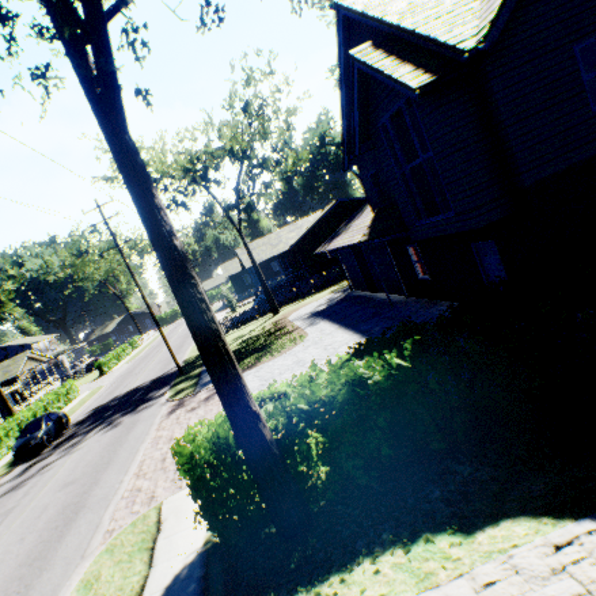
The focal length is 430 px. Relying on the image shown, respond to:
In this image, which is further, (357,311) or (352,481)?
(357,311)

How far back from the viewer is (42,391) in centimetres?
5259

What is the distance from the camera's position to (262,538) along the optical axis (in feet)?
25.0

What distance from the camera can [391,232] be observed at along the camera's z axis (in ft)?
57.0

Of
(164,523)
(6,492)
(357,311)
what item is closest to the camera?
(164,523)

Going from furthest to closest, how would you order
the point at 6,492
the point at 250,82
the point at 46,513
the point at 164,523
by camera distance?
the point at 250,82 > the point at 6,492 > the point at 46,513 > the point at 164,523

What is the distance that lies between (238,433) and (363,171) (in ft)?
53.7

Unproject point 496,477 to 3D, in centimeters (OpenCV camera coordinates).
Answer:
(309, 287, 703)

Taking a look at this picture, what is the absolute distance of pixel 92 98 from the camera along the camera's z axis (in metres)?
7.11

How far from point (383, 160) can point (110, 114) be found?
1074 cm

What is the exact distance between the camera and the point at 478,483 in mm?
7020

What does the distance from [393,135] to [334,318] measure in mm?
11979

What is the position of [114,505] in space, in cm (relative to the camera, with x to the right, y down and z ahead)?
(-527, 598, 1143)

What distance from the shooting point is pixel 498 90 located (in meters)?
11.5

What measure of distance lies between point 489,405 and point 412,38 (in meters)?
10.0

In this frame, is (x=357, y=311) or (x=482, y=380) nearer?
(x=482, y=380)

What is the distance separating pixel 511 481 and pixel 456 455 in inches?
41.7

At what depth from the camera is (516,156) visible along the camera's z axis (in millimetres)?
11690

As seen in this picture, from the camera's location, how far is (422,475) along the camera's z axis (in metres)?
7.62

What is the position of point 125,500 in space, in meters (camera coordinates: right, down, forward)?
(-4.97, 5.84, 11.49)

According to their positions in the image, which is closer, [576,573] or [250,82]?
[576,573]

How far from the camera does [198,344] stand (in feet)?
23.0

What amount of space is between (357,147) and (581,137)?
640 centimetres
